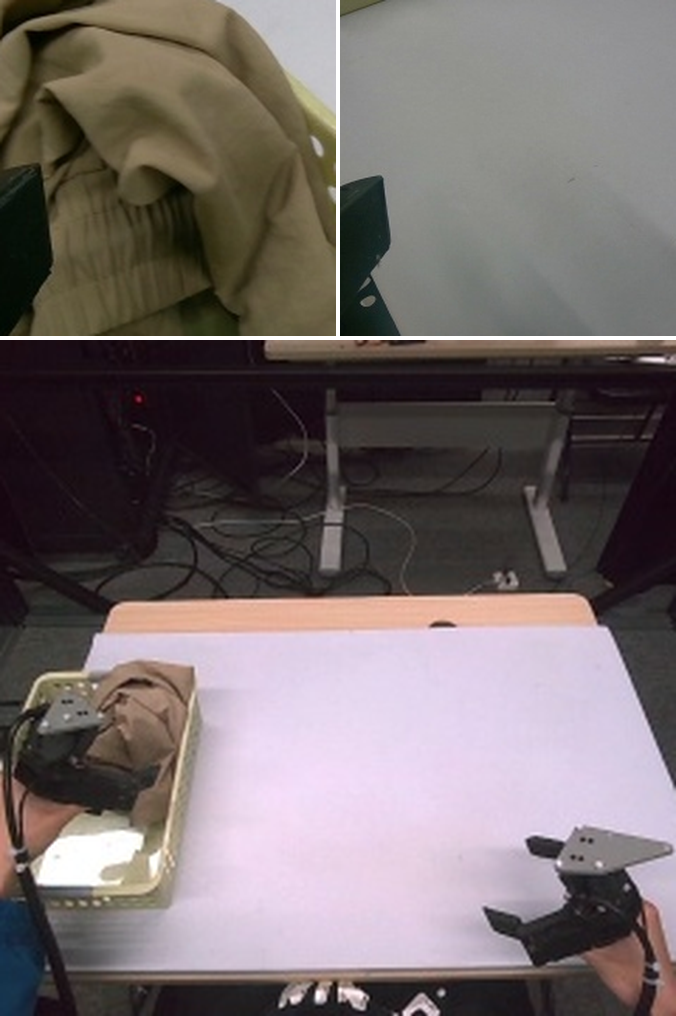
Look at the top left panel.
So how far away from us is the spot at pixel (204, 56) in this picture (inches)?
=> 5.0 in.
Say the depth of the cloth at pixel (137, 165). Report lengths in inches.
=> 4.2 in.
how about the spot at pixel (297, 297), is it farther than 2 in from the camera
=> Yes.
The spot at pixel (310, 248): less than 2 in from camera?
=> No.
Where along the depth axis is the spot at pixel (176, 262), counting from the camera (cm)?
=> 14.2 cm.
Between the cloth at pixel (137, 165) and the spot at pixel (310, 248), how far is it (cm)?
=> 6.8 cm.
